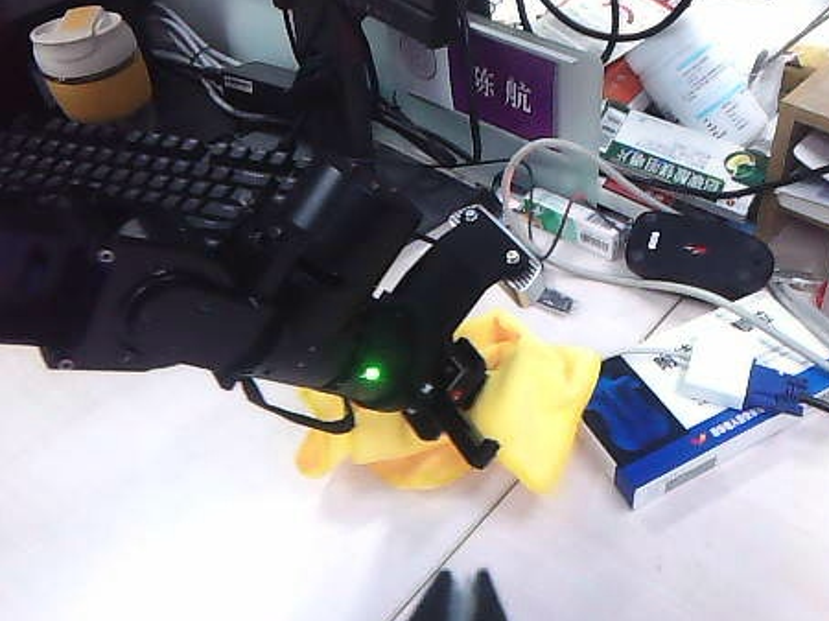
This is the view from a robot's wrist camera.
### Along the approach direction, how far must the gripper still advance to reach the cloth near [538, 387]? No need to be exact.
around 0.32 m

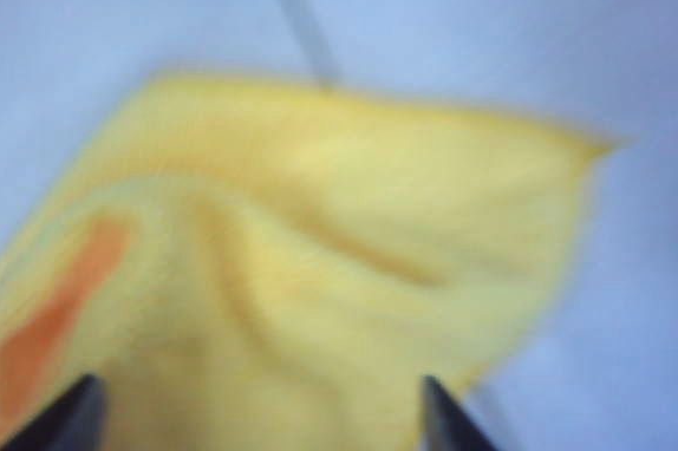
### Along the approach direction, how far must the gripper still advance to reach the cloth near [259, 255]? No need to be exact.
around 0.07 m

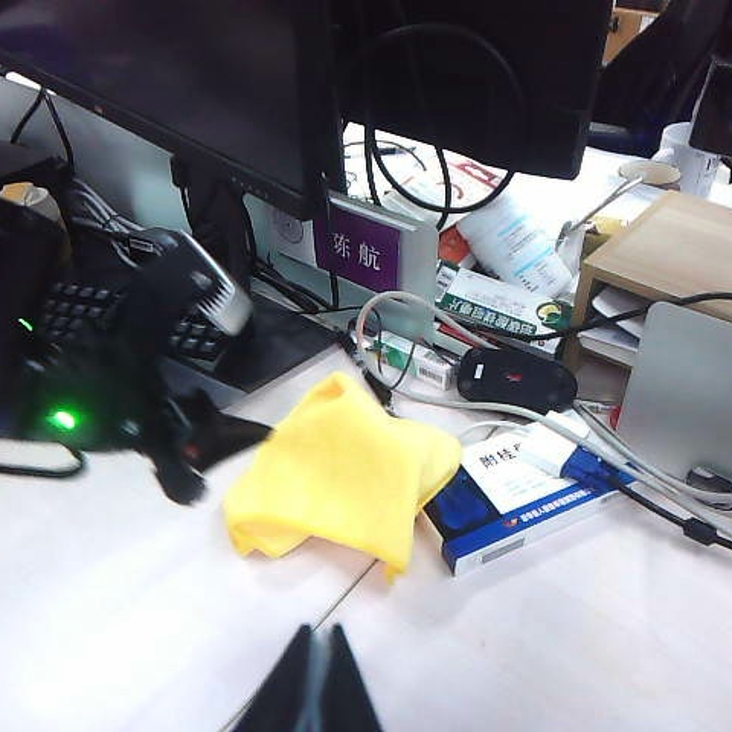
### Along the approach direction, how far must the gripper still advance to reach the cloth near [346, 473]? No need to be exact.
around 0.34 m

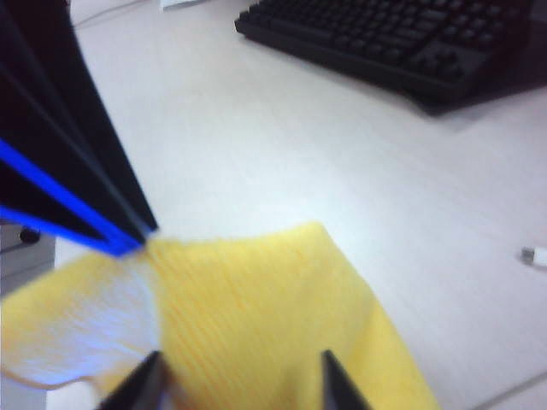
### Along the approach direction, how far must the gripper still advance to reach the black keyboard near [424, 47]? No need to be exact.
around 0.38 m

